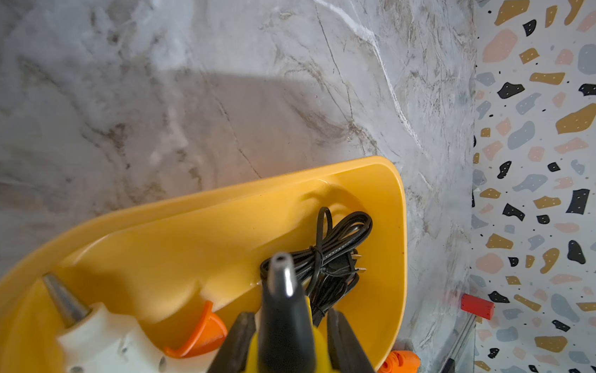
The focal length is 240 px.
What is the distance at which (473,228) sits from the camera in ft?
2.18

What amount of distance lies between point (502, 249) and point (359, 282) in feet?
2.00

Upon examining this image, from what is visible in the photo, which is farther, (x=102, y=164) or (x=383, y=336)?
(x=383, y=336)

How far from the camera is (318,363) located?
2.54 inches

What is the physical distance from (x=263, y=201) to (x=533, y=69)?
2.189 ft

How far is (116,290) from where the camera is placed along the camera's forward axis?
0.408 ft

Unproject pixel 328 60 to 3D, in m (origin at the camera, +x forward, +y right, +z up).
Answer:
(0.226, 0.028, 0.110)

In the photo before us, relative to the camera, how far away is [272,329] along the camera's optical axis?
0.199 feet

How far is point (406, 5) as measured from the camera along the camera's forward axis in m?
0.32

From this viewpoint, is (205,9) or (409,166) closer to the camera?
(205,9)

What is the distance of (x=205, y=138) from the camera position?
154mm

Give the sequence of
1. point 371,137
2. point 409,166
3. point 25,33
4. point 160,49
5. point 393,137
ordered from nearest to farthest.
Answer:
1. point 25,33
2. point 160,49
3. point 371,137
4. point 393,137
5. point 409,166

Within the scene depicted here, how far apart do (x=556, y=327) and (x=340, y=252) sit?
0.75 meters

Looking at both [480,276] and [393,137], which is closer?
[393,137]

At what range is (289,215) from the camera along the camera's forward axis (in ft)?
0.66

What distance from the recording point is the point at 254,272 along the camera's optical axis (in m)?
0.18

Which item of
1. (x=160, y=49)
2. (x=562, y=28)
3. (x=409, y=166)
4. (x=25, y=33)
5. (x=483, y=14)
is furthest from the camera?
(x=483, y=14)

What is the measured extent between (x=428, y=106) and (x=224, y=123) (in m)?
0.34

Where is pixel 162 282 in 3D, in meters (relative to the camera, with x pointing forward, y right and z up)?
(0.139, -0.081, -0.054)

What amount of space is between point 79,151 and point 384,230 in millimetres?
216

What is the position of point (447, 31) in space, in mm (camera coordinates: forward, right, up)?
(410, 250, 243)

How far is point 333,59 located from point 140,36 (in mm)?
162

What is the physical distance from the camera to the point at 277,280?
6.2cm
